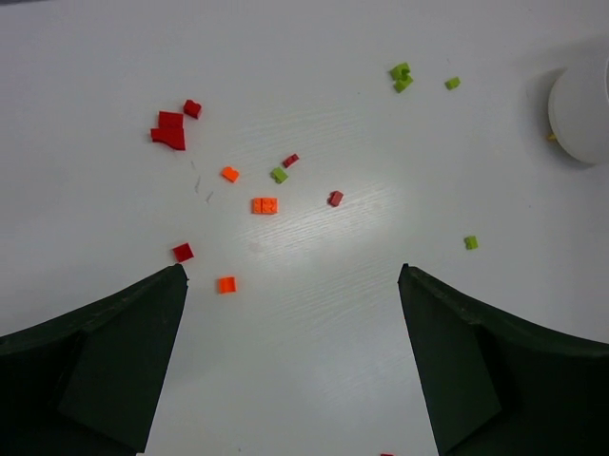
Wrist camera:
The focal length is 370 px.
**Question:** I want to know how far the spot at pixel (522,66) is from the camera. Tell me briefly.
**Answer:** About 528 millimetres from the camera.

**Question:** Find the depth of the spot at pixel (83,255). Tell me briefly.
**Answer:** Estimated at 351 millimetres.

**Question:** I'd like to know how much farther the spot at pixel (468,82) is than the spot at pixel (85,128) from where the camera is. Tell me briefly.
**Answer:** 137 millimetres, approximately.

